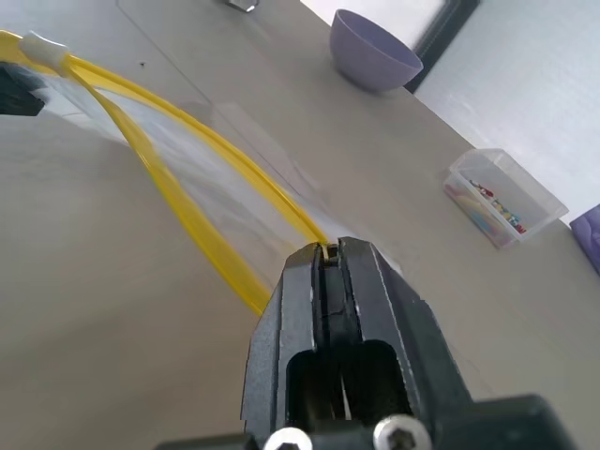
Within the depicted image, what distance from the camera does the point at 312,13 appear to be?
59.9 cm

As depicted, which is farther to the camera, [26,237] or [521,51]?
[521,51]

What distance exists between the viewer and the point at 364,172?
13.01 inches

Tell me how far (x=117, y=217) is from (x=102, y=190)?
0.018 meters

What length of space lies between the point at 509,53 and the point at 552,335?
603 millimetres

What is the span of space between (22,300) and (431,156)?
1.388 feet

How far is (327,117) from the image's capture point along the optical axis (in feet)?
1.211

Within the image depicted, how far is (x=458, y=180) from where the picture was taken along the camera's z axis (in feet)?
1.276

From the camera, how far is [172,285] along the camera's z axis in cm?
16.3

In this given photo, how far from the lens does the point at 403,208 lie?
0.324 metres

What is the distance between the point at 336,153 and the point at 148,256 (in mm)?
203

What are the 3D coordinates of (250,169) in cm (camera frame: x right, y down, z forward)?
(-1.5, -1.7, 11.8)

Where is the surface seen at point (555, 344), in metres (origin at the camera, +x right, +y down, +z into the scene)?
(0.205, 0.097, 0.291)

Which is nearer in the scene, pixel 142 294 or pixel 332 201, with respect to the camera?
pixel 142 294

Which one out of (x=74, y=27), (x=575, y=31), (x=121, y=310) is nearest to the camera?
(x=121, y=310)

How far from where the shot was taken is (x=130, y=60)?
0.261 m

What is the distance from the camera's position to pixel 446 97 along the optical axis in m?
0.776

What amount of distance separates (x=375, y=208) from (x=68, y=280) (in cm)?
21.9

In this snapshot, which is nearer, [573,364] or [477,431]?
[477,431]

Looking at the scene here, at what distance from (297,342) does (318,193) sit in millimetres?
213

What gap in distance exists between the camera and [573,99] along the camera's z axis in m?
0.649

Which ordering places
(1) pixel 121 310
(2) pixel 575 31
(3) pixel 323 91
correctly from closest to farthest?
(1) pixel 121 310 < (3) pixel 323 91 < (2) pixel 575 31

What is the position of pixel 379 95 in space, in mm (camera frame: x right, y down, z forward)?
(112, -173, 501)
